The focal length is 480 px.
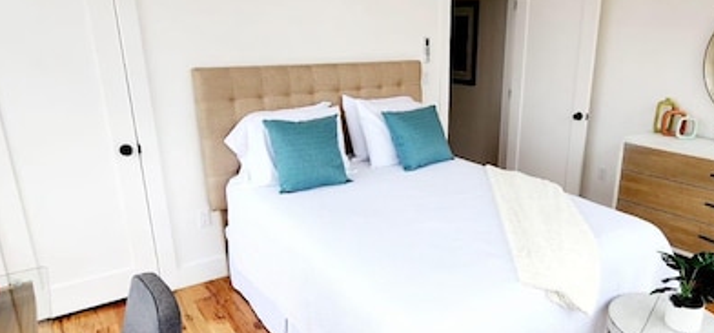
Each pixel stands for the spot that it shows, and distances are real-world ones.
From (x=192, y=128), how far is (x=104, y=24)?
67 cm

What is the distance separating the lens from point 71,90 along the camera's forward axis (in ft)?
8.46

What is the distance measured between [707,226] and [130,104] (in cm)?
338

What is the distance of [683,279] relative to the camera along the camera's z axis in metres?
1.55

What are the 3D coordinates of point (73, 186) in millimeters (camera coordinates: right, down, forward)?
(-1473, 109, 2698)

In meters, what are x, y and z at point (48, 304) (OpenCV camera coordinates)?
(-1.02, 0.46, 1.71)

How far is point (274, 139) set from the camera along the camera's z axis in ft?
8.63

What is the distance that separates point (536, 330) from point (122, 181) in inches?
90.4

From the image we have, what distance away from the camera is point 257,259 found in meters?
2.40

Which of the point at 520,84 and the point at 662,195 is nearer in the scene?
the point at 662,195

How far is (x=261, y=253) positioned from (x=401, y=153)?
3.47ft

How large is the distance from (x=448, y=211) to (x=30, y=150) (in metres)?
2.09

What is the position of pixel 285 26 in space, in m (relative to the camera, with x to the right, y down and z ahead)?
(-0.43, -0.86, 3.04)

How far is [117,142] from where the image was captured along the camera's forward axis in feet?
8.95

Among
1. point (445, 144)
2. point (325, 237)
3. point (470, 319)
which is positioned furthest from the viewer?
point (445, 144)

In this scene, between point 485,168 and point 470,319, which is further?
point 485,168

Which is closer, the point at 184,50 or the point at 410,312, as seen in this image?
the point at 410,312

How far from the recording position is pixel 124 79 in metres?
2.66

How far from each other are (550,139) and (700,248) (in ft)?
4.65

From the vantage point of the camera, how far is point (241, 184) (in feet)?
9.13

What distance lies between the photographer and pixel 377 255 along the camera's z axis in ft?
5.83

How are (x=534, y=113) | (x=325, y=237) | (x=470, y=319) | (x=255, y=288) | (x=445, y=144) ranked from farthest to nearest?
1. (x=534, y=113)
2. (x=445, y=144)
3. (x=255, y=288)
4. (x=325, y=237)
5. (x=470, y=319)

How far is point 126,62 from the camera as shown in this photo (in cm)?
264
